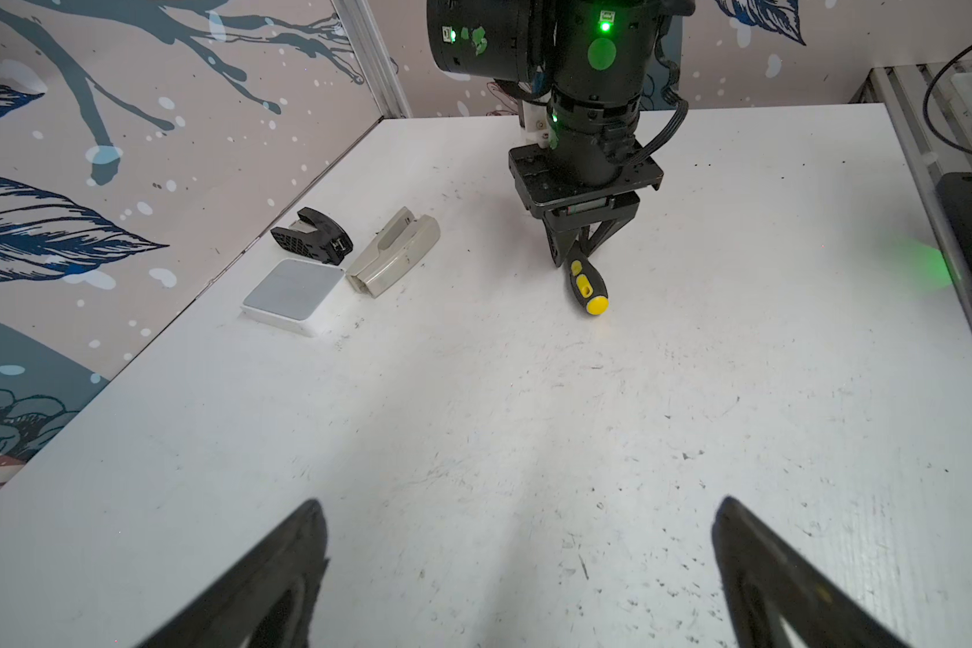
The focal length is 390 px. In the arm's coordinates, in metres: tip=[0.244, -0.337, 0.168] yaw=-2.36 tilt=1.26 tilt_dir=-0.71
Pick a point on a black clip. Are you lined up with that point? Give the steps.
Black clip: at (315, 238)
Spot straight below the gripper: (581, 617)
Gap right in the image ≈ -0.256 m
Gap up in the image ≈ 0.319 m
Image right, in the arm's axes = (cos(yaw), sin(yaw)) = (cos(-2.36), sin(-2.36)) = (-0.710, -0.704)
Image up, in the arm's axes = (-sin(yaw), cos(yaw)) = (0.704, -0.710)
Move = gap right × image right + gap up × image up = -0.256 × (-0.710, -0.704) + 0.319 × (0.704, -0.710) = (0.406, -0.046) m
New position = tip + move = (0.244, -0.337) + (0.406, -0.046) = (0.650, -0.383) m
Length of the move = √(0.406² + (-0.046)²) = 0.409 m
Lined up (within 0.02 m)? 0.409 ≥ 0.02, so no
